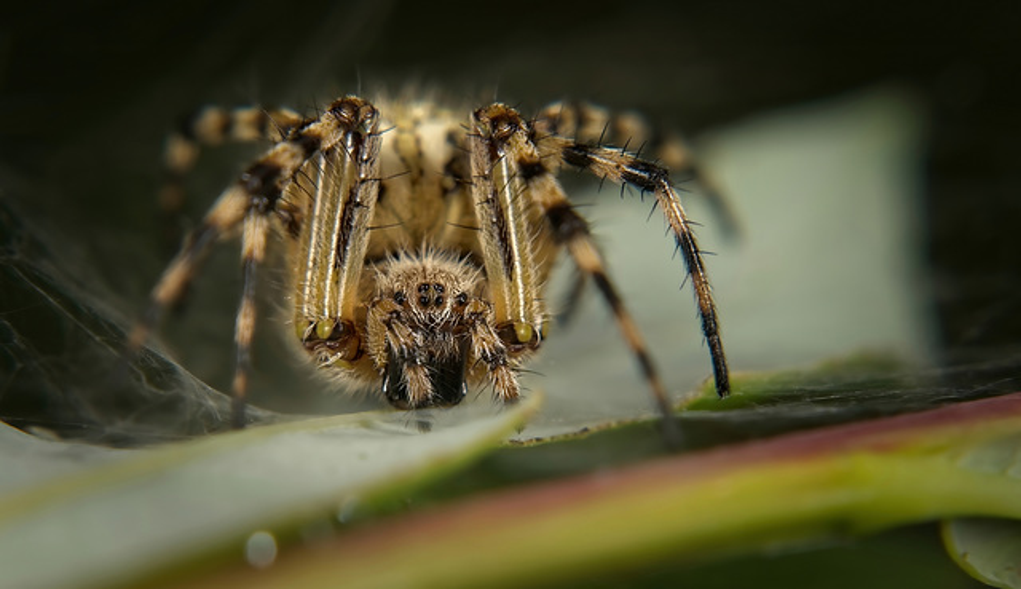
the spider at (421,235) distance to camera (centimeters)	4.6
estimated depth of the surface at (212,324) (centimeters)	5.2
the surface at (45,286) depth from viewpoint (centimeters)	4.3
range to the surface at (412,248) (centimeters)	4.5
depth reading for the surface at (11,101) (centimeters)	5.5
